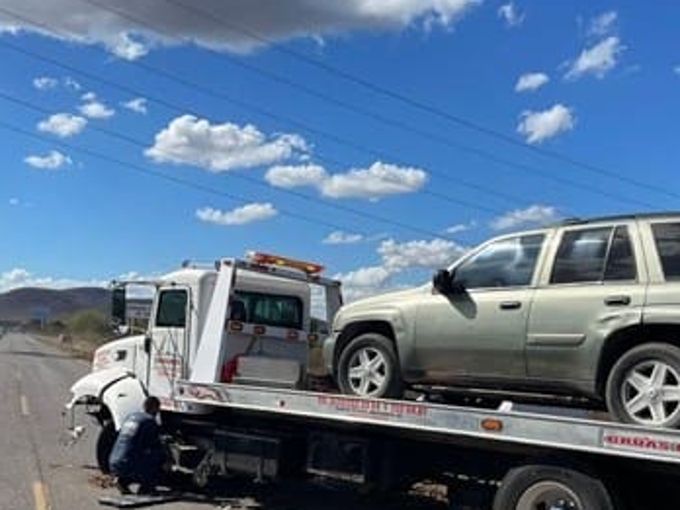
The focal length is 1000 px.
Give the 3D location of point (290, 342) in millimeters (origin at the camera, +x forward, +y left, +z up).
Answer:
(12073, 603, -1069)

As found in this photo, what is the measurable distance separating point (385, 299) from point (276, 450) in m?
2.10

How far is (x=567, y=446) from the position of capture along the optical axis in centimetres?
717

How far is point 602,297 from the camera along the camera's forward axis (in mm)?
7637

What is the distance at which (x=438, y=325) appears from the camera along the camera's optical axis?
883 cm

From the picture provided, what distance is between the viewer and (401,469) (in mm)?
9234

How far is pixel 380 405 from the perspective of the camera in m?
8.66

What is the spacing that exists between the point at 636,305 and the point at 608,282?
38 cm

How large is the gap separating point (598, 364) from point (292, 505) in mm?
4406

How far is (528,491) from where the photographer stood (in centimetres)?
758

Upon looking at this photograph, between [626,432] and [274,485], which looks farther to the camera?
[274,485]

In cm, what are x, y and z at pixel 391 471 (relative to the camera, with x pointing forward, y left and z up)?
(926, -49, -203)

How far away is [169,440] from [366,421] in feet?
11.2

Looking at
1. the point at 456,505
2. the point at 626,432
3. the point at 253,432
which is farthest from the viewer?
the point at 253,432

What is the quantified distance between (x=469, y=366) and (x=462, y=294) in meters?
0.63

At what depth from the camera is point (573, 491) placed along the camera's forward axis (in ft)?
23.8

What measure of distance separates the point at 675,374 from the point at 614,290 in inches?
32.2

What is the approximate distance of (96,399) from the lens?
12301mm

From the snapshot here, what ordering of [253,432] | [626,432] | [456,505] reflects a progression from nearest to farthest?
[626,432] < [456,505] < [253,432]

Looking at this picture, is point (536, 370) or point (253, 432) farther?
point (253, 432)

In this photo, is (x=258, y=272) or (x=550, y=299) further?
(x=258, y=272)

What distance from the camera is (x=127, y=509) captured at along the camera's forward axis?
387 inches

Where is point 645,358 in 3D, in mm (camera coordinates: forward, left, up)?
(7300, -2232, -759)
